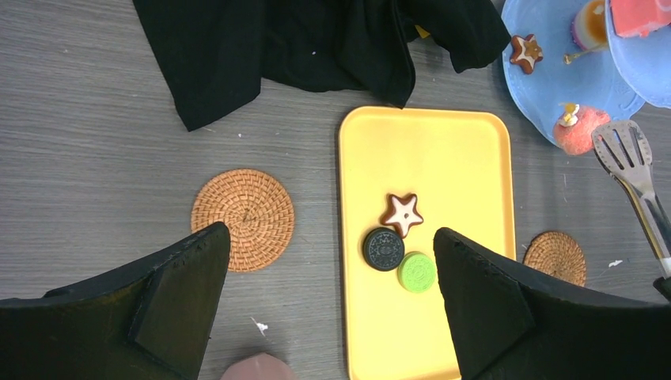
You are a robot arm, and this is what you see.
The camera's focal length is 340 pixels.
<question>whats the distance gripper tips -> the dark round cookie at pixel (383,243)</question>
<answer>Close to 21.8 cm.</answer>
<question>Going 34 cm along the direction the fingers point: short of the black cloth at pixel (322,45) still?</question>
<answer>No</answer>
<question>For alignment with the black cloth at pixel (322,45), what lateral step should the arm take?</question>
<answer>About 1.0 cm left, I think.</answer>
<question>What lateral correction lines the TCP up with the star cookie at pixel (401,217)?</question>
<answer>My estimate is 7.4 cm right.</answer>
